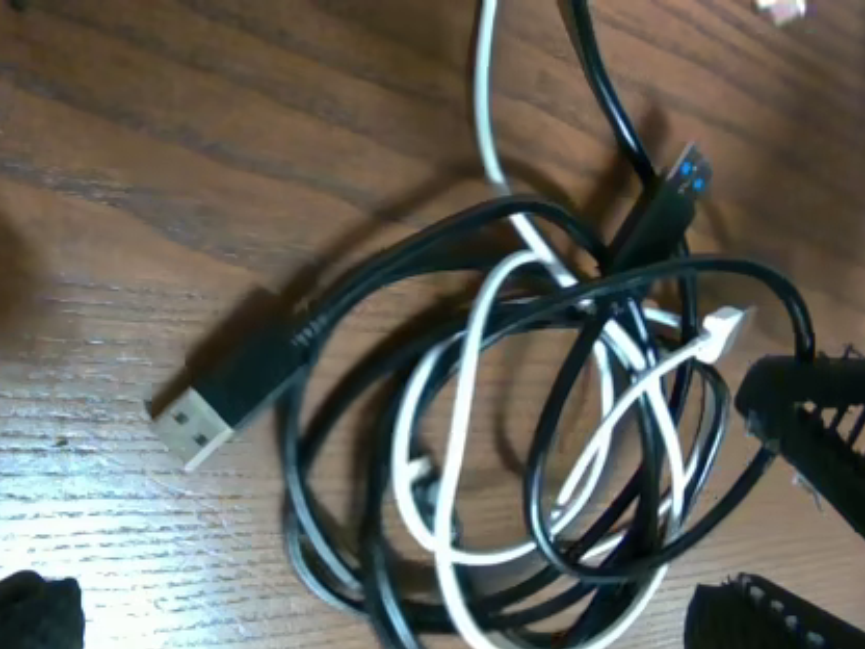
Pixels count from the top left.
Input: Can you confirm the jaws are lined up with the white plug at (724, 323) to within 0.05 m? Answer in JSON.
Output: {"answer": false}
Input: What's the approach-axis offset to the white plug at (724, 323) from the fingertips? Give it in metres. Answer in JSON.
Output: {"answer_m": 0.123}
